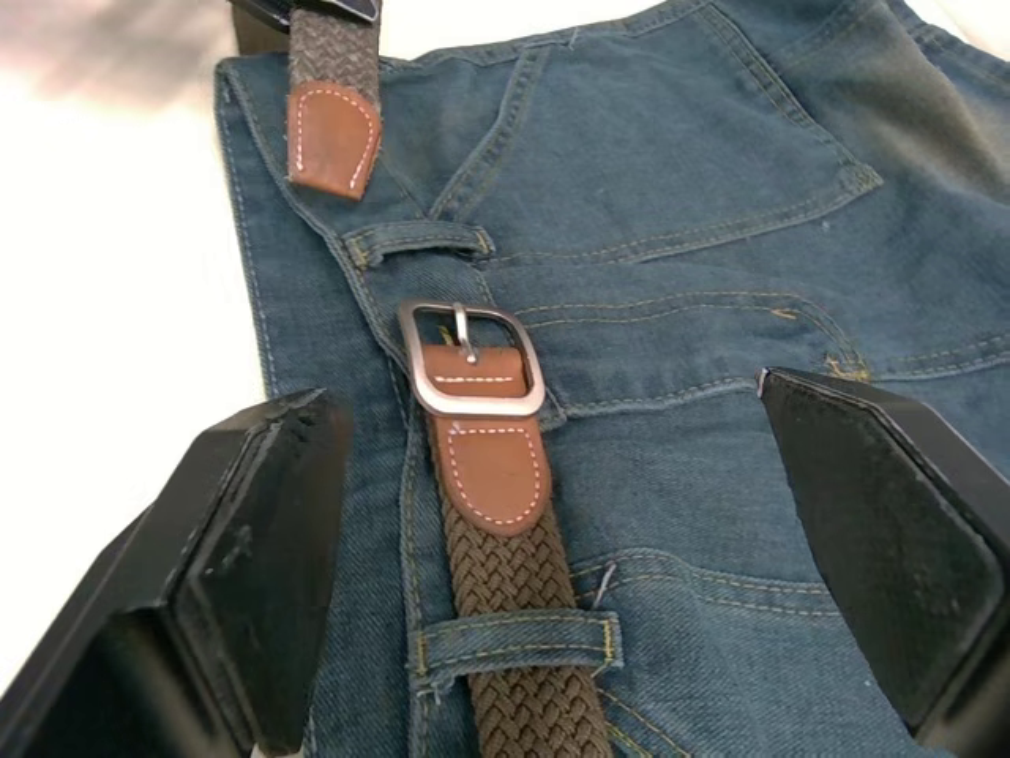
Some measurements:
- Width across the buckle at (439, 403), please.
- Around 32 mm across.
